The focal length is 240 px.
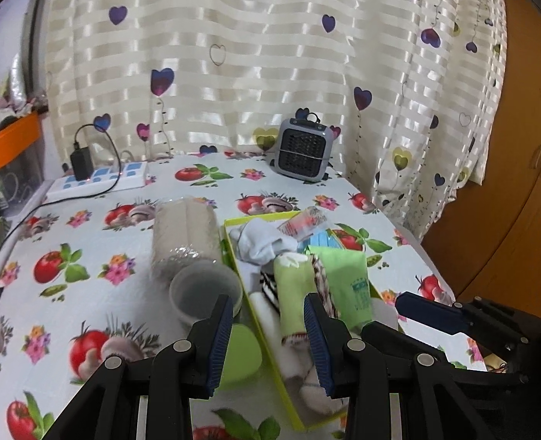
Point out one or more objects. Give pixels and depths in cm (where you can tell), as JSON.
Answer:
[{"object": "rolled green towel", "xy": [292, 285], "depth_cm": 22.6}, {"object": "yellow-green tray", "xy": [234, 246], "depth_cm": 30.9}, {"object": "green lid", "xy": [243, 350], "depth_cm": 16.6}, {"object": "round clear tub", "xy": [205, 289]}, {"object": "folded green cloth", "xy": [347, 281], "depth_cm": 26.1}, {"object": "grey heater", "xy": [303, 151], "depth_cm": 49.3}]

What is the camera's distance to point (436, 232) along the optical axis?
2.847ft

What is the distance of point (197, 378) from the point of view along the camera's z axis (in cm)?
6.2

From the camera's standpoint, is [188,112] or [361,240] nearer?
[361,240]

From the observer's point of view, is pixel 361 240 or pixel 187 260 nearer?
pixel 187 260

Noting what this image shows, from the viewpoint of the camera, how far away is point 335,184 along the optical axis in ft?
1.81

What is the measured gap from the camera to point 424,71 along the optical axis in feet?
1.56

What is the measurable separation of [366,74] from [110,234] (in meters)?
0.68

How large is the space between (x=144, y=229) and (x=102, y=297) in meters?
0.14

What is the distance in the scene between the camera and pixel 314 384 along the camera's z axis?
163 millimetres

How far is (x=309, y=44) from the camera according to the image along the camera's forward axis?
455 millimetres

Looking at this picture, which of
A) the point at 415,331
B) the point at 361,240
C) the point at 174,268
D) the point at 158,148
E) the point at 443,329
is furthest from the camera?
the point at 158,148

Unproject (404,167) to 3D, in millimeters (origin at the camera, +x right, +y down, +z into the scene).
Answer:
(434, -179, 674)

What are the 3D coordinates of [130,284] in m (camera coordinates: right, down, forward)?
(-0.181, 0.080, 0.258)

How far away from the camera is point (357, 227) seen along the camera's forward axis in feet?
1.38

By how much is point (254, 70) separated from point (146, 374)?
0.58m

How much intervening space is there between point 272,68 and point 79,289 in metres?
0.58

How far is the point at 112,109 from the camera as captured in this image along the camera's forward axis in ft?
1.37
